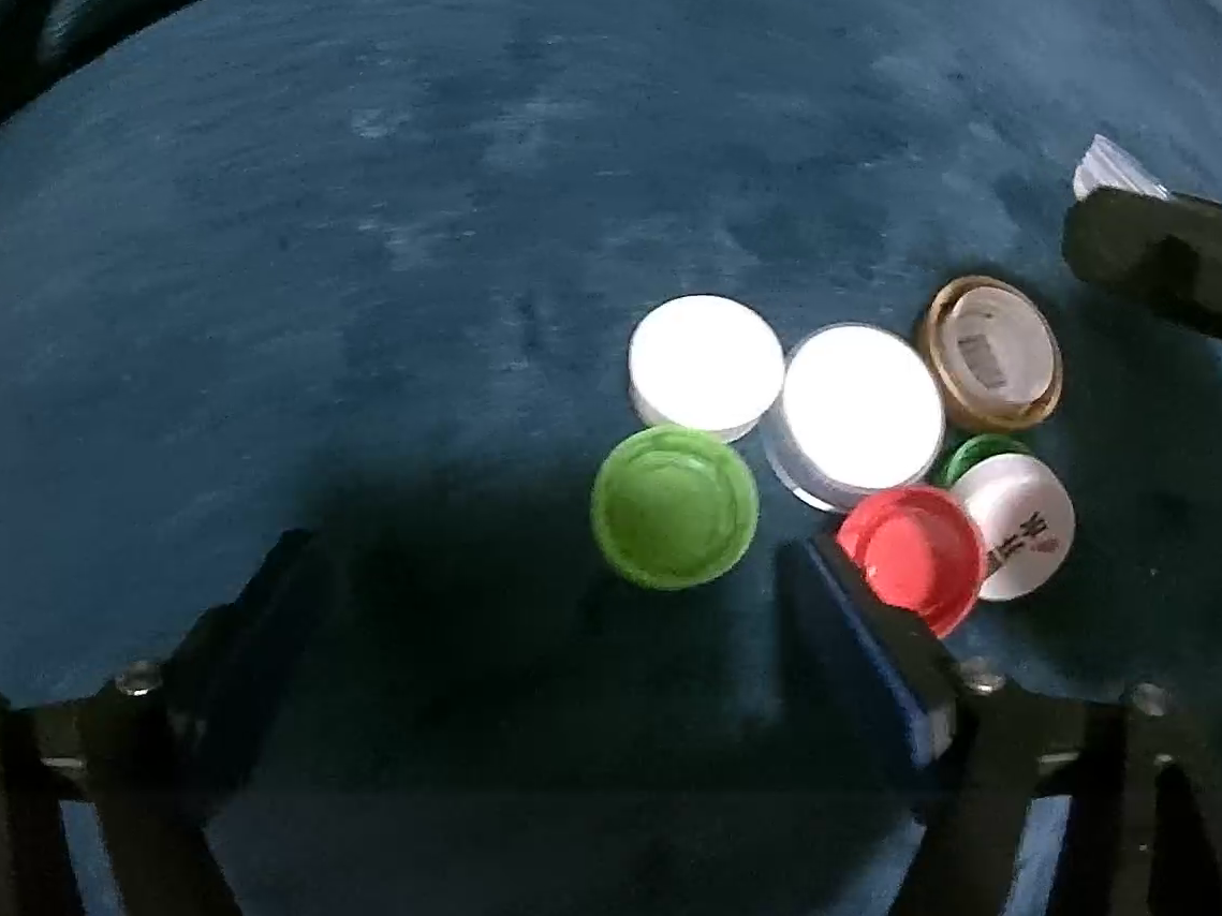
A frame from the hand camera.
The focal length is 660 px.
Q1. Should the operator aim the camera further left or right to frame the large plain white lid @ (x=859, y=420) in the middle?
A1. right

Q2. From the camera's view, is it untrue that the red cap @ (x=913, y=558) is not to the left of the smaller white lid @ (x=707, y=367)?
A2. no

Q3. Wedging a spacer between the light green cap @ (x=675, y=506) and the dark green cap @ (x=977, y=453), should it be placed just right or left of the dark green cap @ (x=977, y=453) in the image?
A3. left

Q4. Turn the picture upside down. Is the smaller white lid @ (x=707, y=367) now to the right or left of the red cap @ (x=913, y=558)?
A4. right

